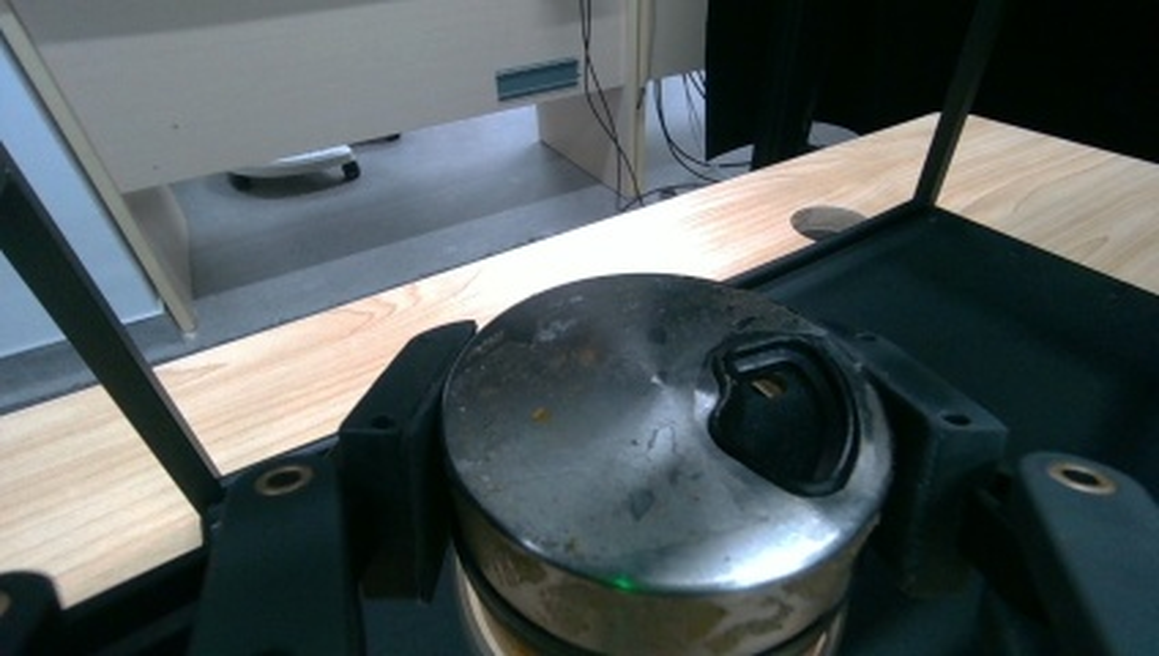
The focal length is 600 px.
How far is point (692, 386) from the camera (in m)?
0.08
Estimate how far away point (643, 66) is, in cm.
148.4
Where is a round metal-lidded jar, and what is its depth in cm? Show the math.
Location: (665, 435)
Edges: (449, 463), (887, 463)
Span in the image = 887 - 449 = 438 px
True span ~ 5.2 cm
Depth = focal length * true span / span in the image = 600 * 5.2 / 438 = 7.1 cm
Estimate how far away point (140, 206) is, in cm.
123.2
